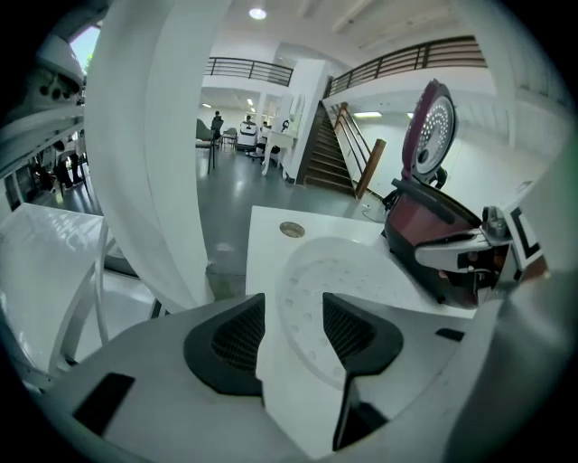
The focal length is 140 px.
| nearest to cam (the point at x=374, y=220|the point at x=253, y=234) | The point at x=253, y=234. |
| Distance (the point at x=280, y=338, the point at x=292, y=131) | 2.6 metres. |
| viewer distance to the point at x=368, y=242 | 0.3 metres. |
| z offset the point at x=292, y=131 from the point at x=280, y=338 | 1.9 metres. |
| real distance the point at x=355, y=152 to the point at x=374, y=220 | 1.8 metres. |
| the point at x=253, y=152 distance from lens | 3.6 metres. |
